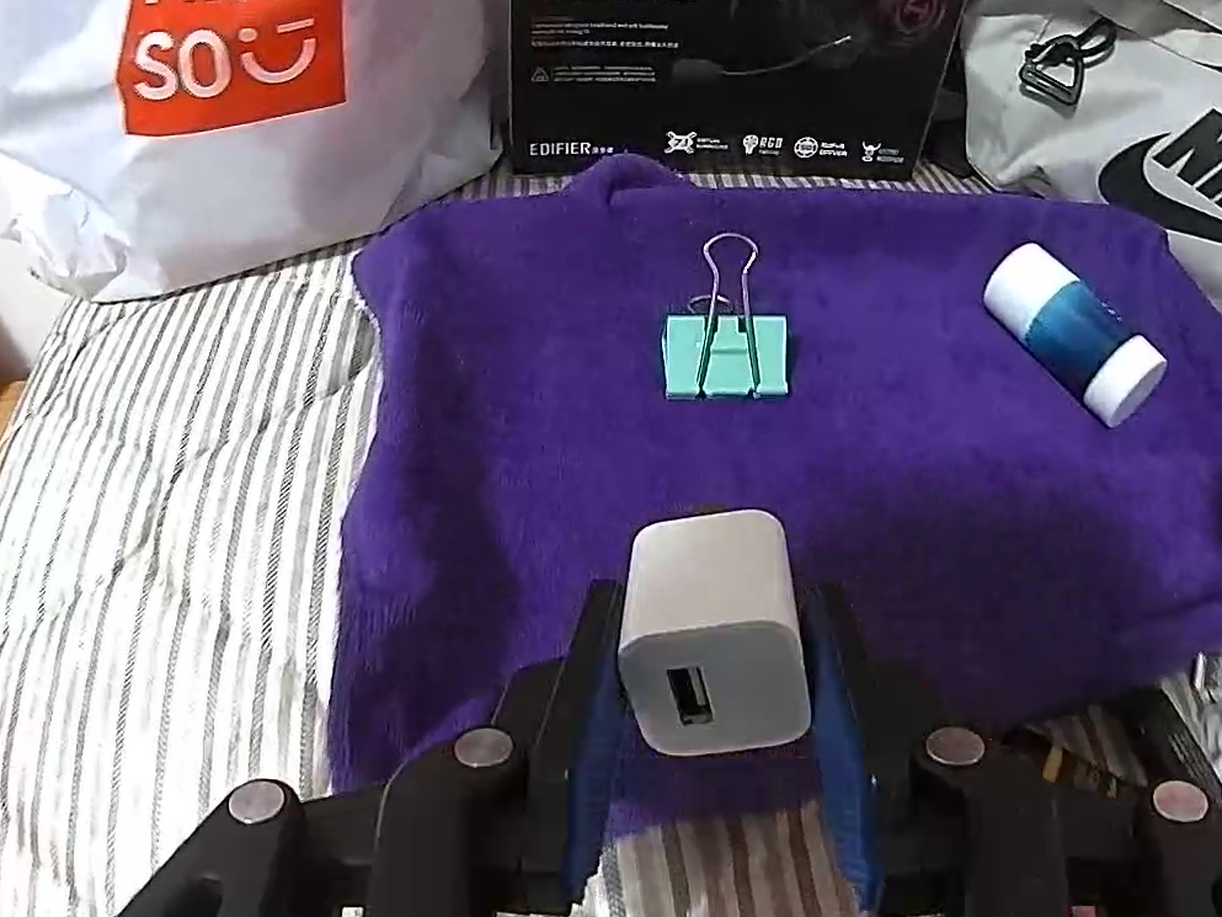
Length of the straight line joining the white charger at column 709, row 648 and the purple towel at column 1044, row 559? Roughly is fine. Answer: 17 cm
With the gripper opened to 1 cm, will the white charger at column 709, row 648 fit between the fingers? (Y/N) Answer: N
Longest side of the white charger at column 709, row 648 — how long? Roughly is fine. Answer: 4 cm
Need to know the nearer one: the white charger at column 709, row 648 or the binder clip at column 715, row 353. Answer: the white charger
